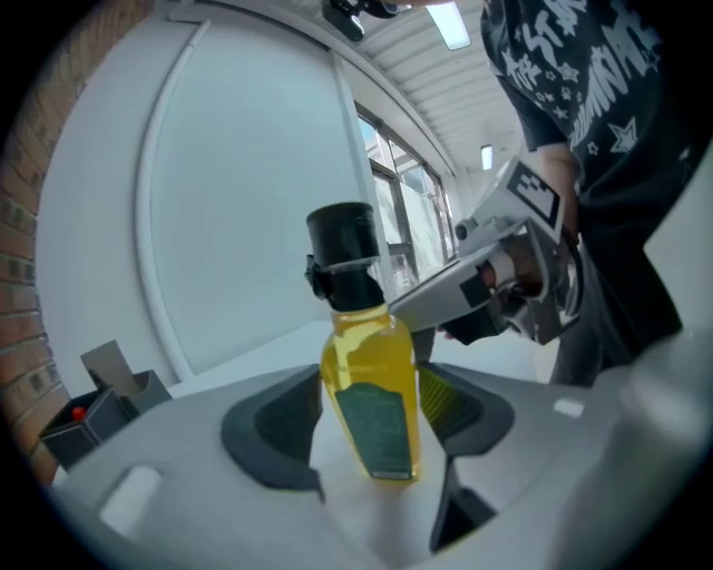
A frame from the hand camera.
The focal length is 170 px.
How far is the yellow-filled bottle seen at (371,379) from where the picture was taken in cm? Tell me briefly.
About 7.2 cm.
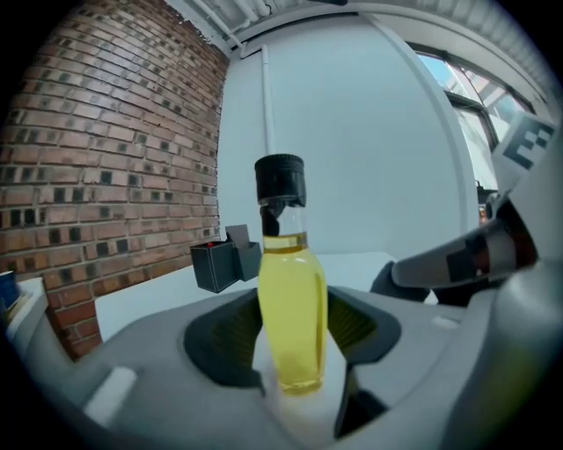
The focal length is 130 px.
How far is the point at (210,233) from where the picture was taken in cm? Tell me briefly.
About 67.6 cm.
